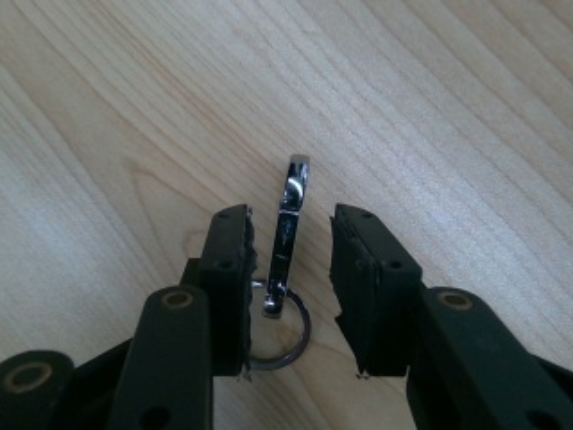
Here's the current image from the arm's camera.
what depth is the point at (233, 366) at
Answer:
3.0 inches
What's the distance to the point at (357, 67) from the camera position?
Answer:
5.0 inches
How far is the point at (282, 94) from where the picture was taken?
Answer:
5.0 inches
depth of the point at (421, 190)
Answer:
5.0 inches
From where this photo was taken, how far away is the point at (18, 22)?
Answer:
5.0 inches
Give me the range from the camera to the point at (76, 95).
Answer:
5.0 inches
